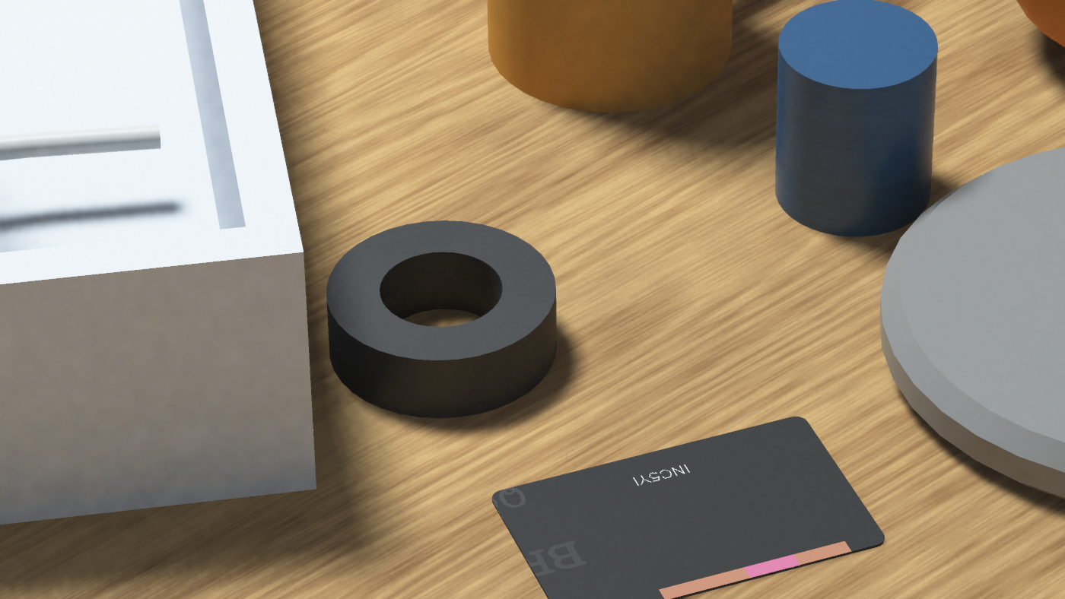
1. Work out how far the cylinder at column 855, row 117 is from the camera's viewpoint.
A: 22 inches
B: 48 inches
B
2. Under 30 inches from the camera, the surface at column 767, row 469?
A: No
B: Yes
A
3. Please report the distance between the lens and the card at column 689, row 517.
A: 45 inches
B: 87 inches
A
